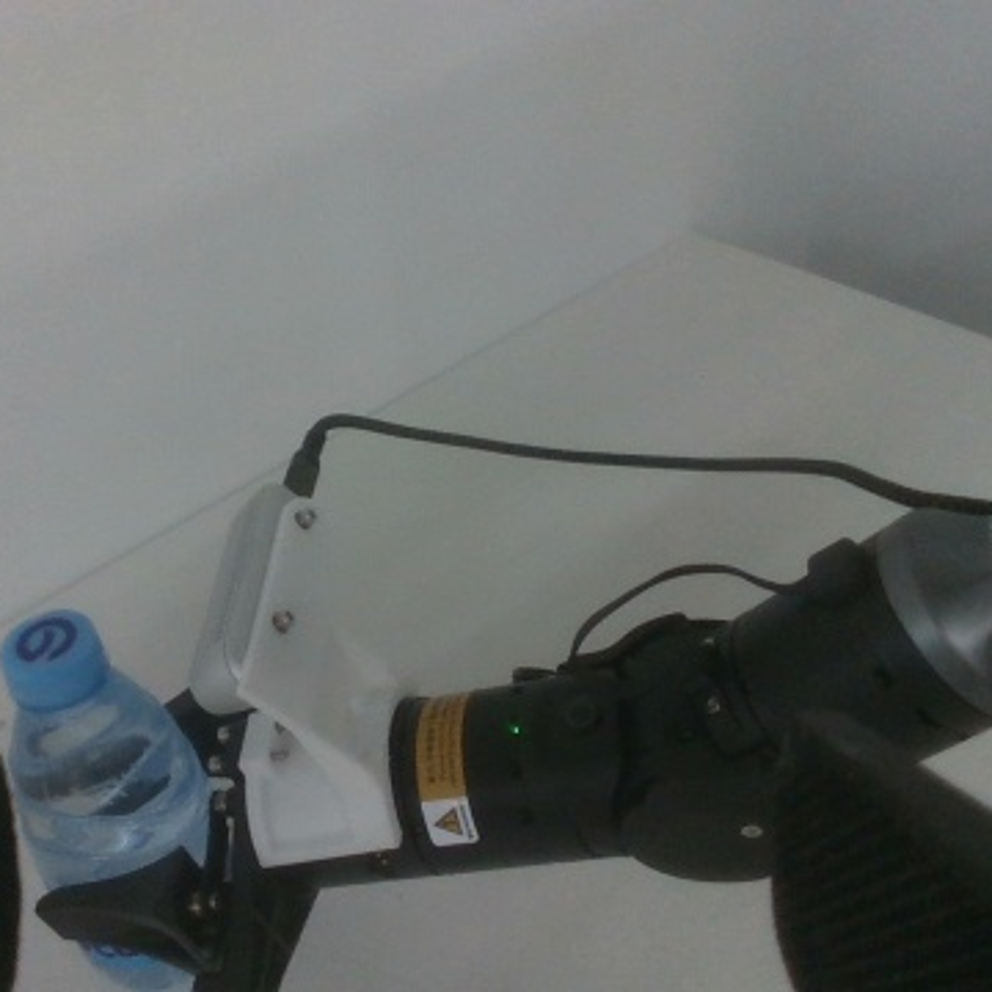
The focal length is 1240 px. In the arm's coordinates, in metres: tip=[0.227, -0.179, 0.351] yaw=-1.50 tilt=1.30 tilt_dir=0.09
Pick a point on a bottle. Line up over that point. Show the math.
Bottle: pixel (106, 786)
Where the gripper would land: below the image
Error right in the image ≈ -0.106 m
Error up in the image ≈ 0.180 m
Image right, in the arm's axes = (cos(yaw), sin(yaw)) = (cos(-1.50), sin(-1.50)) = (0.071, -0.997)
Image up, in the arm's axes = (-sin(yaw), cos(yaw)) = (0.997, 0.071)
Move = error right · image right + error up · image up = -0.106 · (0.071, -0.997) + 0.180 · (0.997, 0.071) = (0.172, 0.118) m
Goal = tip + move = (0.227, -0.179) + (0.172, 0.118) = (0.399, -0.061) m
Length of the move = √(0.172² + 0.118²) = 0.209 m
Lined up before the move (within 0.02 m)? 0.209 ≥ 0.02, so no
